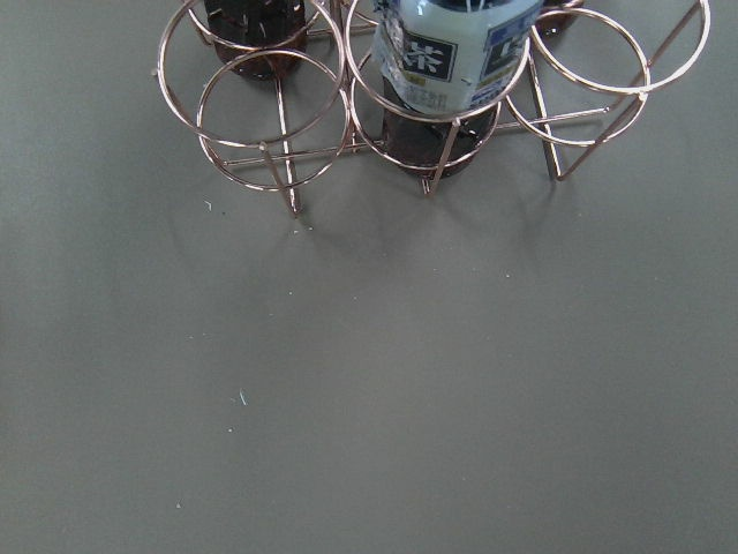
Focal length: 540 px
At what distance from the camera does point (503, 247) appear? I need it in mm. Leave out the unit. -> 355
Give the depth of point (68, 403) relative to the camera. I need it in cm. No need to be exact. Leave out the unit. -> 34
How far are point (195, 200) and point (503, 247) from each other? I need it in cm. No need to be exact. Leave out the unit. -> 21
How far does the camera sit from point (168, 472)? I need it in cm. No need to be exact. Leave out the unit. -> 33
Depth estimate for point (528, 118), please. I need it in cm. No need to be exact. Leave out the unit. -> 37
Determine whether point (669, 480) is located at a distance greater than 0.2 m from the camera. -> Yes.
